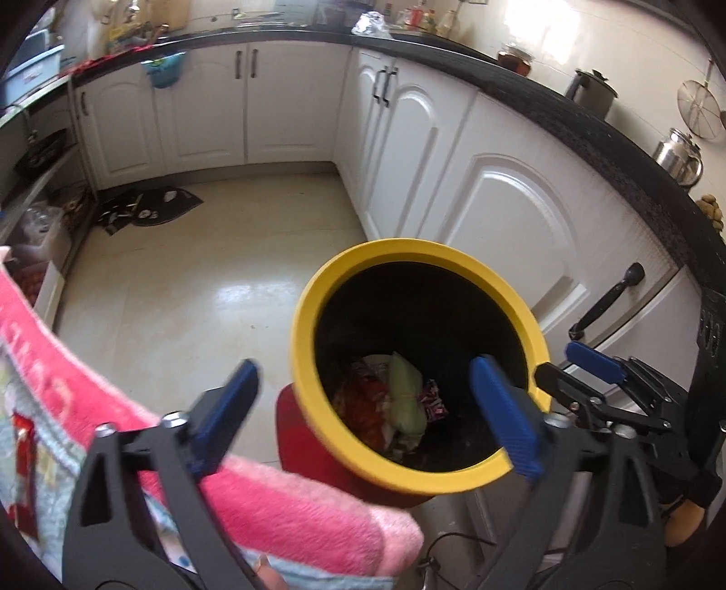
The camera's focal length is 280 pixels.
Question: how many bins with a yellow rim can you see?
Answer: there is one bin with a yellow rim.

Question: If I'm looking through this camera, how far away is the spot at column 145, row 208? Measure in mm. Just the number.
Answer: 955

Question: Is the spot at column 397, row 375 more in the foreground than the pink blanket at column 227, row 490?
Answer: no

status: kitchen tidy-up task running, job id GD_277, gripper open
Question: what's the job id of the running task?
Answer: the job id is GD_277.

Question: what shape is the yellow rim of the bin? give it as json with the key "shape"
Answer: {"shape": "round"}

Question: Kindly provide the distance between the spot at column 370, row 423 and the pink blanket at column 227, row 490. Measure in mm. Just the number.
Answer: 269

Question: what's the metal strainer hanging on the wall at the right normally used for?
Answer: draining or scooping food

